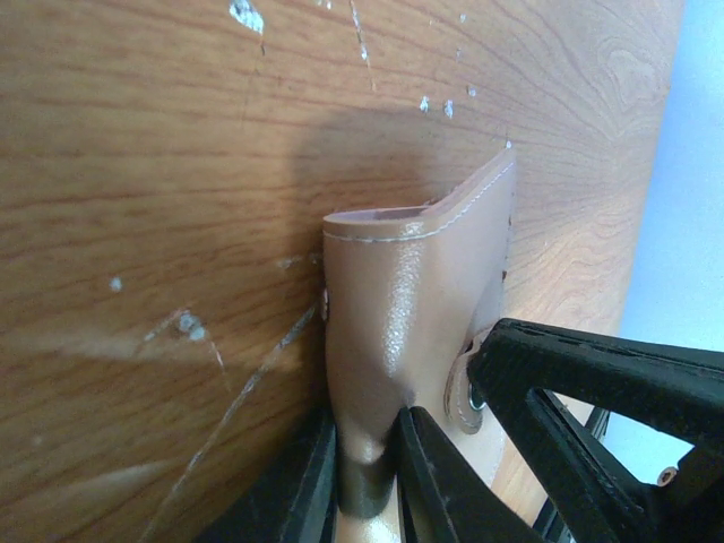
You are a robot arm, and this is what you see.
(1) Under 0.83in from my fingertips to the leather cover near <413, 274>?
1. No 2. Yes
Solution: 1
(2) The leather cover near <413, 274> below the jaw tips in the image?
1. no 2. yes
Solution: 1
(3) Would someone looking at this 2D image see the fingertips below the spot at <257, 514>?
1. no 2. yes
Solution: 1
